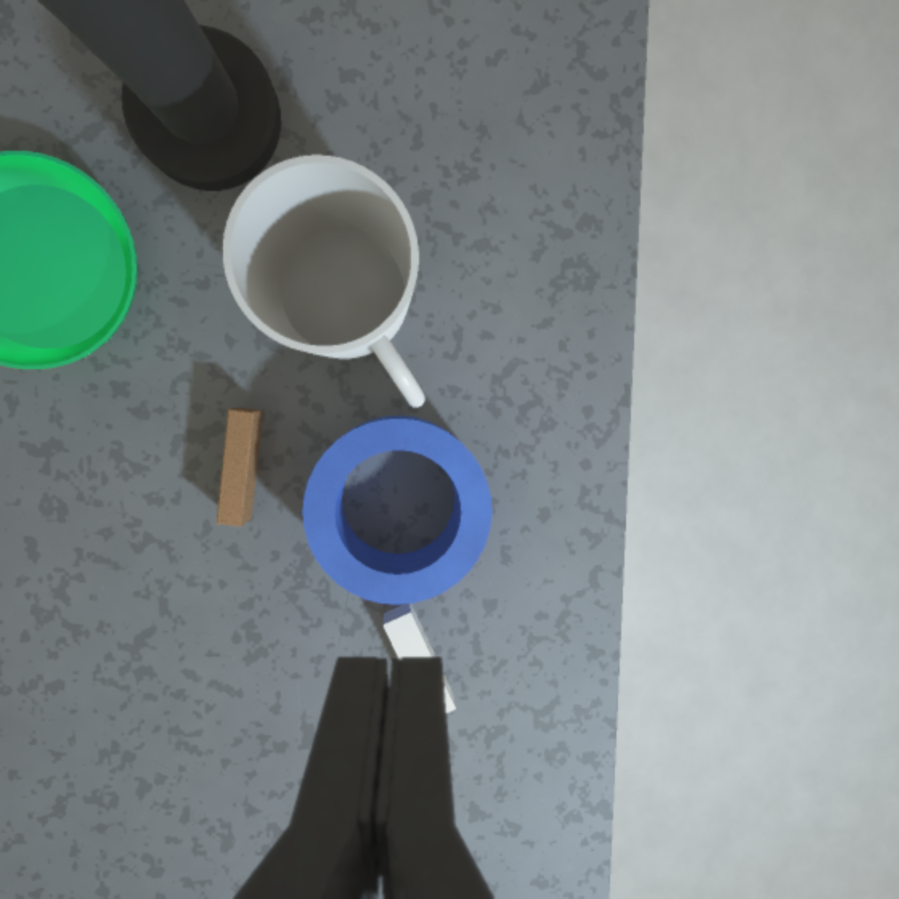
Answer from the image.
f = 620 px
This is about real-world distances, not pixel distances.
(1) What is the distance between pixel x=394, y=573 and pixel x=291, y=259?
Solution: 8 in
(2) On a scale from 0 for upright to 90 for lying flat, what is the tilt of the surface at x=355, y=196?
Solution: 2°
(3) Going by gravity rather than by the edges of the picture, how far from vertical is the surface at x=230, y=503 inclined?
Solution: 90°
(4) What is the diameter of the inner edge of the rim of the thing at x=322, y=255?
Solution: 3 in
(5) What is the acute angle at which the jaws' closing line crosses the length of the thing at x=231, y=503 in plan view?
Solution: 82°
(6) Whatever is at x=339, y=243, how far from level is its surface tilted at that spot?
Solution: 0°
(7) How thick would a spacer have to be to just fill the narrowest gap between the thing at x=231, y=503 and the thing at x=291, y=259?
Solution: 2 in
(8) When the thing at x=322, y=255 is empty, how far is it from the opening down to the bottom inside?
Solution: 4 in
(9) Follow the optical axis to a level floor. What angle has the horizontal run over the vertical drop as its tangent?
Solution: 7°
